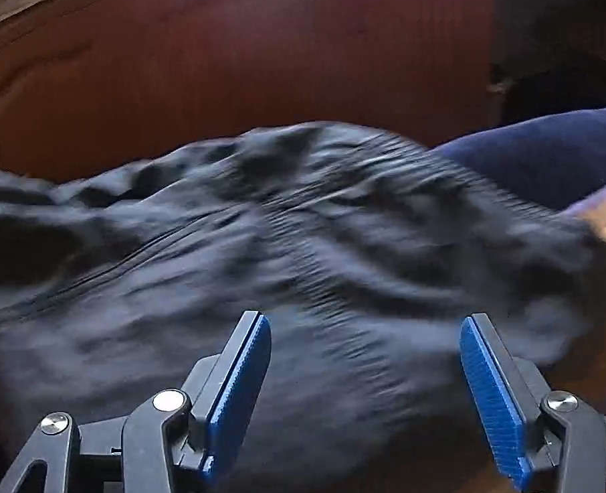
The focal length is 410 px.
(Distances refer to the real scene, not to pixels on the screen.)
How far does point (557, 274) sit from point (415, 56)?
0.673 m

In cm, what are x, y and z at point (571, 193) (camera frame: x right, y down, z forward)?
(22.0, -4.2, 29.1)

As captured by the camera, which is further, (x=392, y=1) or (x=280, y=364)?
(x=392, y=1)

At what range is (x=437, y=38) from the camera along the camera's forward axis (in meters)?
0.727

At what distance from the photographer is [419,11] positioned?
67.5 centimetres

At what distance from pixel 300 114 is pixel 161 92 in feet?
0.841

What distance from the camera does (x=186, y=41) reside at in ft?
1.915

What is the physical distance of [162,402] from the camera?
78mm

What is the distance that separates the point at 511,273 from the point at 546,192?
138 mm

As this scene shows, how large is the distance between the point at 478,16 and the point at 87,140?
0.800m

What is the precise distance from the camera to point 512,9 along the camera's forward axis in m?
0.802

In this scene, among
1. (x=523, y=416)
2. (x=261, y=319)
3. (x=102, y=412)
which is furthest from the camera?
(x=102, y=412)

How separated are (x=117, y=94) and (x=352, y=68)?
42.0 cm

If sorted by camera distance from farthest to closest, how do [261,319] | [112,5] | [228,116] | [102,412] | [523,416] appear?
[228,116] > [112,5] > [102,412] > [261,319] > [523,416]

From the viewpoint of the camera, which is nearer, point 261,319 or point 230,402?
point 230,402

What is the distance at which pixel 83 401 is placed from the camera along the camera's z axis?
6.54 inches

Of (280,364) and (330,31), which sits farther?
(330,31)

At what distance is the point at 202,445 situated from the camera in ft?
0.238

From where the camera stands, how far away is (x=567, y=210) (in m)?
0.279

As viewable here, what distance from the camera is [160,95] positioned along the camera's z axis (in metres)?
0.626

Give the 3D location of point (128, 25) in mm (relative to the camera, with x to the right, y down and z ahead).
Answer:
(-282, -325, 534)

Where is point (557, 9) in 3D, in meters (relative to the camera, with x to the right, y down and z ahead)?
(0.665, -0.641, 0.833)

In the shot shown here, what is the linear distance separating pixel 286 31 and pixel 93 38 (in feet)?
1.049
